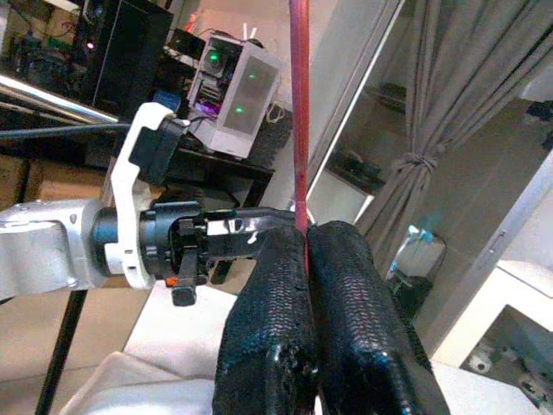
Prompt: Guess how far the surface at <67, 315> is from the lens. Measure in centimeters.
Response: 61.4 cm

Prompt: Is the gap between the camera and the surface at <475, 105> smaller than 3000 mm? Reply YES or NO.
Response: YES

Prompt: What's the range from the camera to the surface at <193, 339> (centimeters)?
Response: 42.7 cm

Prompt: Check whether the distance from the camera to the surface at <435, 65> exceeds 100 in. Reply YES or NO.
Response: NO

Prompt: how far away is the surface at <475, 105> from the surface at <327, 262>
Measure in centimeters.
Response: 126.2 cm

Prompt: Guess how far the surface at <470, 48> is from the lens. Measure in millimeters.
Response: 1126 mm

